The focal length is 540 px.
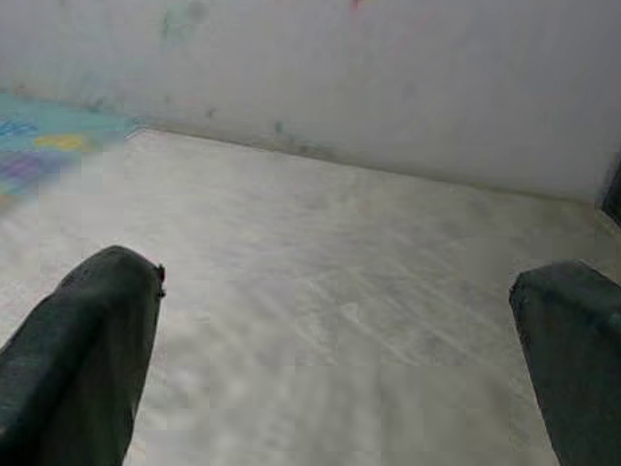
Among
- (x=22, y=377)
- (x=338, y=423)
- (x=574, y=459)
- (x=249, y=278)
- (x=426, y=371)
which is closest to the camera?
(x=22, y=377)

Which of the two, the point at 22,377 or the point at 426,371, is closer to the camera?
the point at 22,377

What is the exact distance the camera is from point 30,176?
1050 mm

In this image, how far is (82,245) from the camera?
863 mm

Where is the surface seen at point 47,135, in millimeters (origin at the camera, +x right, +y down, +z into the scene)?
(-612, -226, 1250)

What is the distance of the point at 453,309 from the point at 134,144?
0.842 m

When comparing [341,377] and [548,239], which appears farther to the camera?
[548,239]

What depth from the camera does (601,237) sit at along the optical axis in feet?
3.913

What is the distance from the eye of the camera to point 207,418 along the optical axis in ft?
1.912

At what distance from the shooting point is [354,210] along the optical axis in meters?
1.134

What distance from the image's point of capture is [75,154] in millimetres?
1182

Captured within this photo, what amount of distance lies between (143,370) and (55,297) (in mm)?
26

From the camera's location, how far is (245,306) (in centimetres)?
77.9

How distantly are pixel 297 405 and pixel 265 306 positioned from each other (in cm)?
19.6

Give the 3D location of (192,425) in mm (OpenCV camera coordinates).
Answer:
(-127, 207, 572)

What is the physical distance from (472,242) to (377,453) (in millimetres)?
603

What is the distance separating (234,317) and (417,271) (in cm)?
35.0

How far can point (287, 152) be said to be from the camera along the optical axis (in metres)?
1.420

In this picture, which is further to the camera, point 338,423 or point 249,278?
point 249,278

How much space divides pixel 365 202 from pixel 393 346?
0.491 metres

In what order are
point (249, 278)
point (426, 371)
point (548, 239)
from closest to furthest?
1. point (426, 371)
2. point (249, 278)
3. point (548, 239)

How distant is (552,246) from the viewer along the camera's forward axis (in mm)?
1117

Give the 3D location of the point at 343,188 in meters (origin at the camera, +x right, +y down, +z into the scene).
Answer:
(0.075, -0.099, 1.233)
